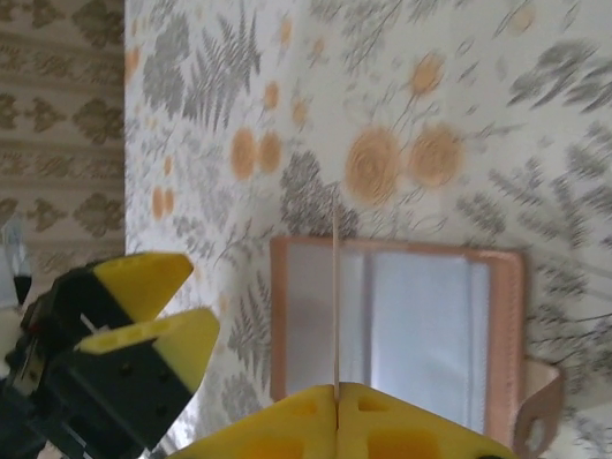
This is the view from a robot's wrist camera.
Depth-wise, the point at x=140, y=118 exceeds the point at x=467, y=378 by 38.8 centimetres.
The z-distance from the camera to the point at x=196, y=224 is 43.7 centimetres.
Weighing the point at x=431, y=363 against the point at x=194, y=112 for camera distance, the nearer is the point at x=431, y=363.
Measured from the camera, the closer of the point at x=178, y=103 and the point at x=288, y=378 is the point at x=288, y=378.
